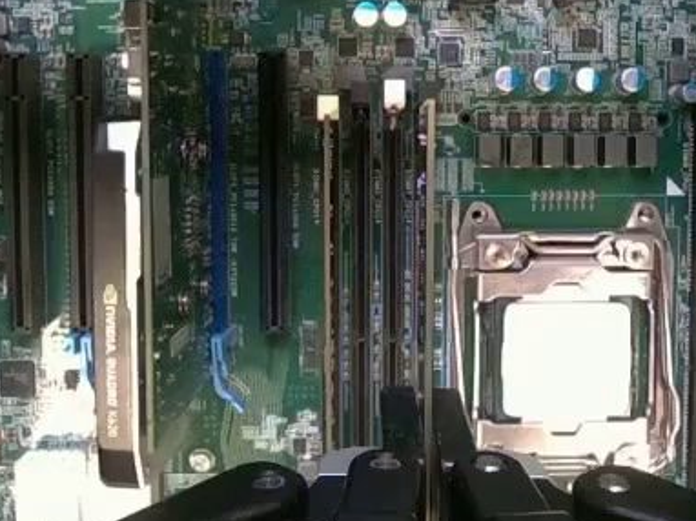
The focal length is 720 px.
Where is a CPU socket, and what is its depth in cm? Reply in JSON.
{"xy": [563, 372], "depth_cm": 23.5}
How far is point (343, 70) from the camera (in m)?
0.235
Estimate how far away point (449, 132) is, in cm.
23.7
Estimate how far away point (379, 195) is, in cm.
23.4
